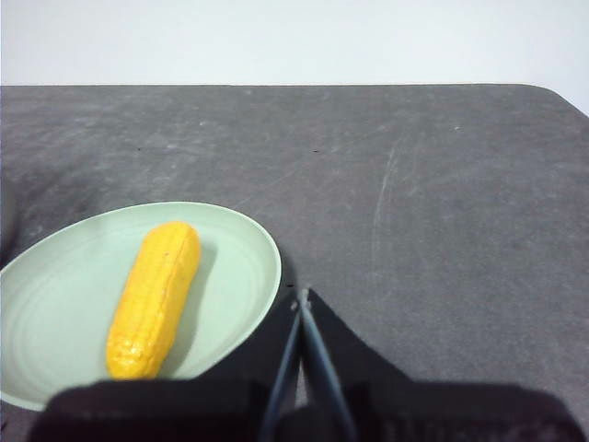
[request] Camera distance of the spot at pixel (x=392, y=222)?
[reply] It's roughly 38.2cm from the lens.
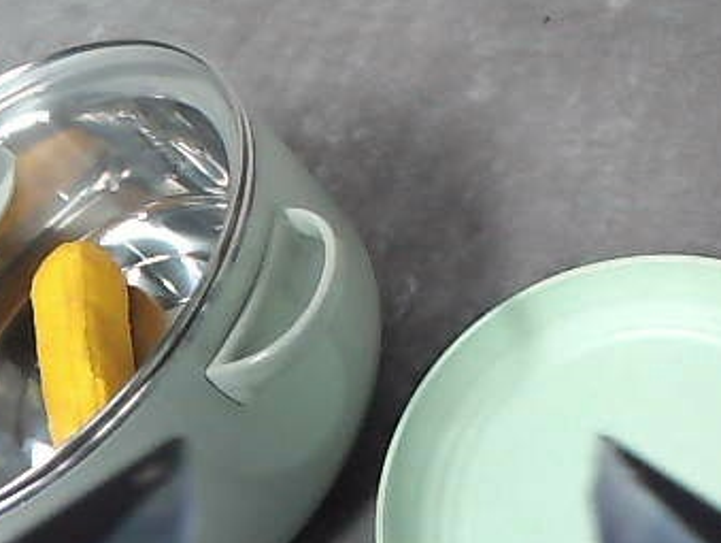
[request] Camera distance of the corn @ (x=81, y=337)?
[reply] It's roughly 42.6cm from the lens.
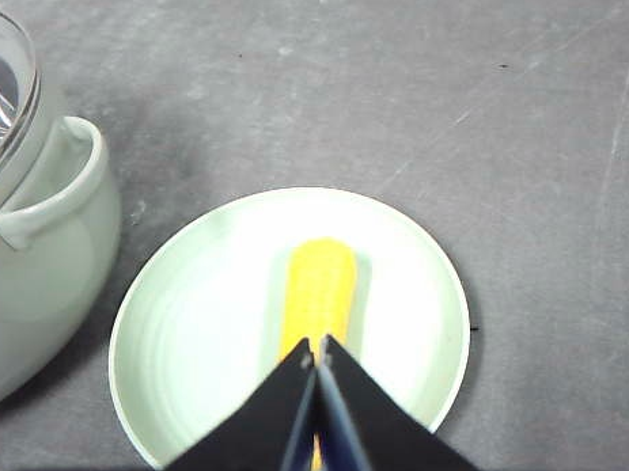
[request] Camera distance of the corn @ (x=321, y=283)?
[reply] It's roughly 33.9cm from the lens.
